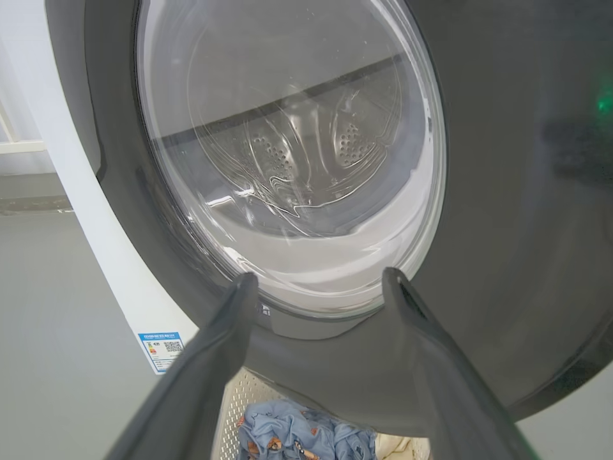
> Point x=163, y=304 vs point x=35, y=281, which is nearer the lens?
point x=163, y=304
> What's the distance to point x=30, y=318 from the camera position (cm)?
77.3 cm
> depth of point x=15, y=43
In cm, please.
31.4 cm
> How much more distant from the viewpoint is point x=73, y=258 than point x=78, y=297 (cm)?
13.3 cm
